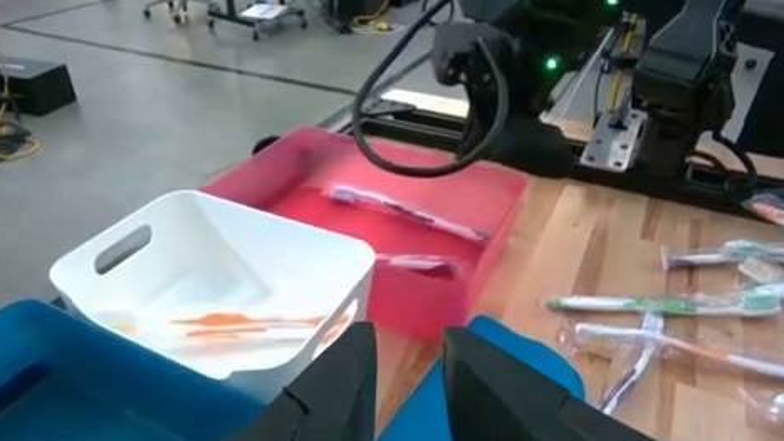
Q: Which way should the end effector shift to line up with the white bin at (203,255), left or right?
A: left
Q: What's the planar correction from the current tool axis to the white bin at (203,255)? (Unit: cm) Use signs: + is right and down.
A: -14.5, 10.9
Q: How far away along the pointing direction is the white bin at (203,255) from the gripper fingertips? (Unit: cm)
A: 34.3
